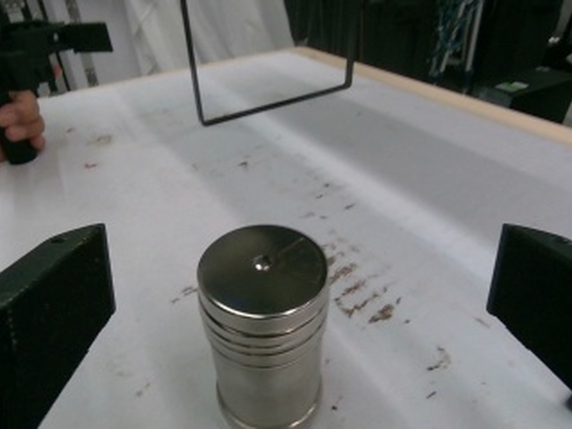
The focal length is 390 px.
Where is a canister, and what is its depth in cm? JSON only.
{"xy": [263, 326], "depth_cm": 10.4}
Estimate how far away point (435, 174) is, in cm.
30.8
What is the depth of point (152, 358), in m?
0.184
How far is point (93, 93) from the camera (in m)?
0.513
